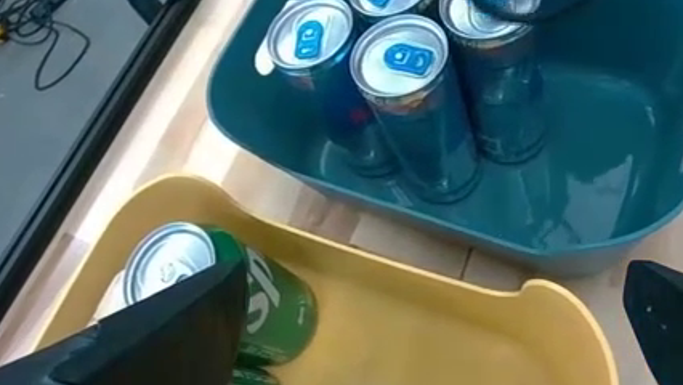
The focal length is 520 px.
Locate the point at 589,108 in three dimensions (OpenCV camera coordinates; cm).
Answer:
(17.6, -6.0, 35.3)

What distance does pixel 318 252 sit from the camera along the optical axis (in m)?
0.33

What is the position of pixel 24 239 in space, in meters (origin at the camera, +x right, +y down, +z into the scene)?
(-0.271, 0.041, 0.473)

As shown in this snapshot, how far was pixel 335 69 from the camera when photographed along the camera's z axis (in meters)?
0.29

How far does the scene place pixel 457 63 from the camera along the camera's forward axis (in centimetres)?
27.5

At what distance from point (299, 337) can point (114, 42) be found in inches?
77.30

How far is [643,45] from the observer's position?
1.046 feet

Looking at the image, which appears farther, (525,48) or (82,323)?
(82,323)

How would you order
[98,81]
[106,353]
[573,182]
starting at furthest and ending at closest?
1. [98,81]
2. [573,182]
3. [106,353]

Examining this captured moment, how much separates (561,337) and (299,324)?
0.531ft

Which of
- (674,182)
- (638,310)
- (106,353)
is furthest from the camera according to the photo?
(674,182)

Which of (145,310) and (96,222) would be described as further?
(96,222)

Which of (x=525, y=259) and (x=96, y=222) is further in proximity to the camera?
(x=96, y=222)

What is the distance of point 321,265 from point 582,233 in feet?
0.56

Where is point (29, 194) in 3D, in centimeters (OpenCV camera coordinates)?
(-102.2, 0.8, 180.8)

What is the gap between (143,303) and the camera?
8.6 centimetres

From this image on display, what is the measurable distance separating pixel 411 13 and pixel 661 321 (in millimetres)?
223

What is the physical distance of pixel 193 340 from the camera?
0.09 meters

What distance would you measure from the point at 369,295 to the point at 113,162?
0.950 ft

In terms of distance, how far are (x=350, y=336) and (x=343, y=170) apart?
0.12 meters

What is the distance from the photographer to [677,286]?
3.36 inches

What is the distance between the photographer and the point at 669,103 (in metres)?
0.32

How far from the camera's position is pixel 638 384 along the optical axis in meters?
0.28
